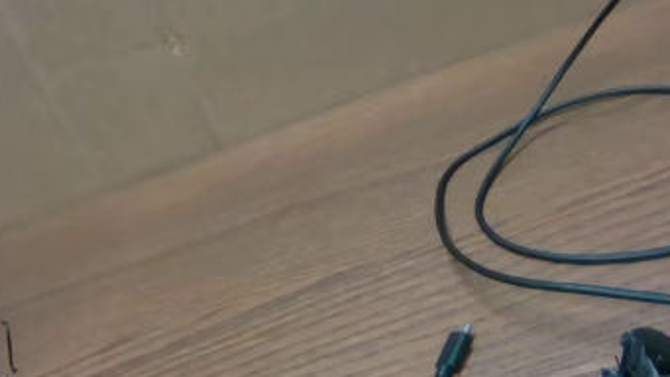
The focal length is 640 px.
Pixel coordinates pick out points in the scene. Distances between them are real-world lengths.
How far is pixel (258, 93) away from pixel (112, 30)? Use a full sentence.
A straight line from pixel (258, 93) to pixel (112, 30) would be 15.5 cm long.
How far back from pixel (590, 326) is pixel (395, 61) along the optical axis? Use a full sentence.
The distance from the camera to pixel (395, 61) minus the distance to pixel (590, 326) comes out to 30.3 cm.
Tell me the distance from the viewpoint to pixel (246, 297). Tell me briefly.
The camera sees pixel (246, 297) at a depth of 43.7 cm.
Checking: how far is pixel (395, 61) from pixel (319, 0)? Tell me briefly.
Straight-line distance, pixel (395, 61) to pixel (319, 0): 9.6 cm.
